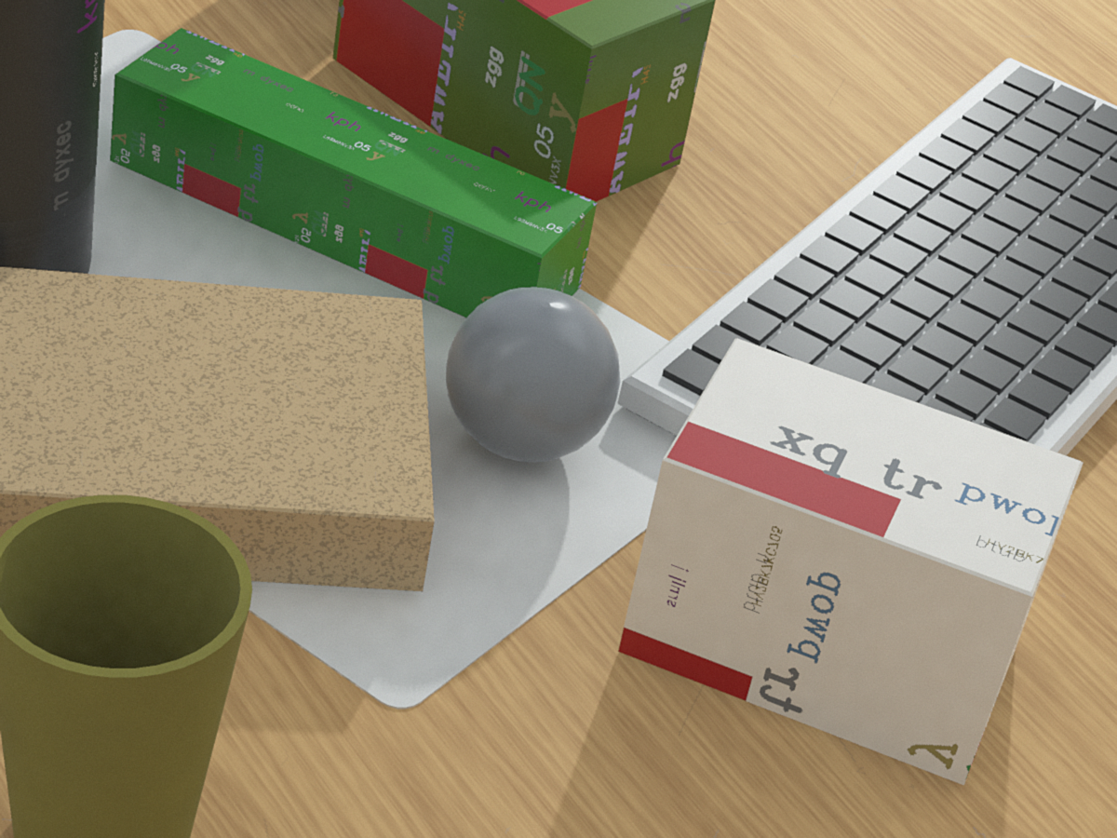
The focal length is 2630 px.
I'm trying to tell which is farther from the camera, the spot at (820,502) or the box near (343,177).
The box near (343,177).
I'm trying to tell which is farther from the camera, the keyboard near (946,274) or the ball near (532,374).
The keyboard.
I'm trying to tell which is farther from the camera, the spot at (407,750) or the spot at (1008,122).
The spot at (1008,122).
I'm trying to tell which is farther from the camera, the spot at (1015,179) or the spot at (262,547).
The spot at (1015,179).
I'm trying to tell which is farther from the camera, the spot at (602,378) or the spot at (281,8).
The spot at (281,8).
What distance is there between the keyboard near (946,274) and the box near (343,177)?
Around 222 mm.
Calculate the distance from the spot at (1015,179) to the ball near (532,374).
Around 280 mm.
